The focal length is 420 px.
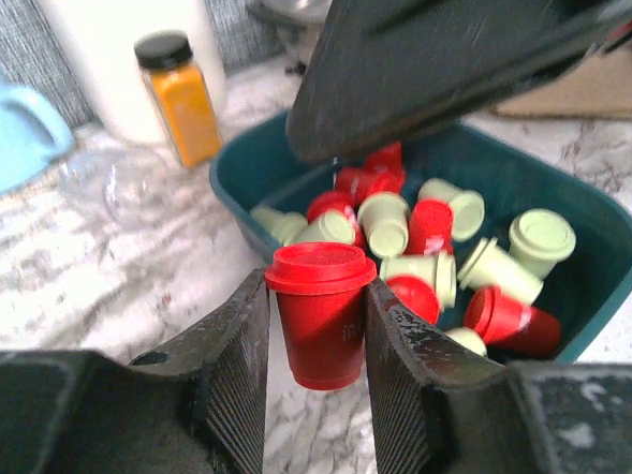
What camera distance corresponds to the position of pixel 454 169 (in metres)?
0.310

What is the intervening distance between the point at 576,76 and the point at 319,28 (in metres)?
0.255

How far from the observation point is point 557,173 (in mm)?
249

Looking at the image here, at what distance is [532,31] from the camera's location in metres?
0.088

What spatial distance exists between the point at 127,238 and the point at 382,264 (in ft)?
0.671

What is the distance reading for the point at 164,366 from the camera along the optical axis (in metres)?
0.071

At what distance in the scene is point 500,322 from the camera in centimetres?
22.3

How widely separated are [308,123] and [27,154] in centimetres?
36.1

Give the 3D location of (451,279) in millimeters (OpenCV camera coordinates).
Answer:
(79, 25, 243)

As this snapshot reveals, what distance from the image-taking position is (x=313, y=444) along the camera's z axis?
22.2 cm

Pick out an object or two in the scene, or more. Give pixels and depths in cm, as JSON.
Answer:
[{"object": "amber spice bottle", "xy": [179, 95], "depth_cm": 33.6}]

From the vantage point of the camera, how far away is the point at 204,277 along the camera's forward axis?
0.302 metres

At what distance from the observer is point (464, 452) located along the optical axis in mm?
46

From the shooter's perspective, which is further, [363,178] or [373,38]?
[363,178]

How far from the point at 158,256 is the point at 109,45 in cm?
18.0

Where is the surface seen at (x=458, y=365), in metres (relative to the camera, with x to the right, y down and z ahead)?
(0.024, 0.022, 0.071)

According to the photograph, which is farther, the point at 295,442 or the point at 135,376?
the point at 295,442

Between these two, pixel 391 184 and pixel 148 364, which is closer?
pixel 148 364
